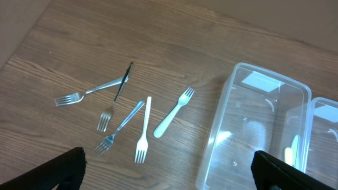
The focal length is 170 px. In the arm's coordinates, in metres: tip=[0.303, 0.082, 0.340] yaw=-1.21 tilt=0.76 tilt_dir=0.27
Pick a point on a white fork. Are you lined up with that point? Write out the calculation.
White fork: pixel (171, 114)
Going straight down, the gripper lands at: (157, 149)
Gap right in the image: about 0.036 m
Gap up in the image: about 0.089 m
Image right, in the arm's axes = (cos(yaw), sin(yaw)) = (cos(-1.21), sin(-1.21)) = (0.353, -0.936)
Image up, in the arm's axes = (-sin(yaw), cos(yaw)) = (0.936, 0.353)
Move = gap right * image right + gap up * image up = 0.036 * (0.353, -0.936) + 0.089 * (0.936, 0.353) = (0.096, -0.002) m
Goal = tip + move = (0.303, 0.082) + (0.096, -0.002) = (0.399, 0.080) m
Length of the move = sqrt(0.096^2 + (-0.002)^2) = 0.096 m
Lined up (within 0.02 m)? 0.096 >= 0.02, so no
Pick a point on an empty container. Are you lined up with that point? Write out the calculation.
Empty container: pixel (253, 131)
Going straight down, the gripper lands at: (157, 149)
Gap right in the image: about 0.256 m
Gap up in the image: about 0.047 m
Image right, in the arm's axes = (cos(yaw), sin(yaw)) = (cos(-1.21), sin(-1.21)) = (0.353, -0.936)
Image up, in the arm's axes = (-sin(yaw), cos(yaw)) = (0.936, 0.353)
Move = gap right * image right + gap up * image up = 0.256 * (0.353, -0.936) + 0.047 * (0.936, 0.353) = (0.134, -0.223) m
Goal = tip + move = (0.303, 0.082) + (0.134, -0.223) = (0.437, -0.141) m
Length of the move = sqrt(0.134^2 + (-0.223)^2) = 0.260 m
Lined up (within 0.02 m)? 0.260 >= 0.02, so no
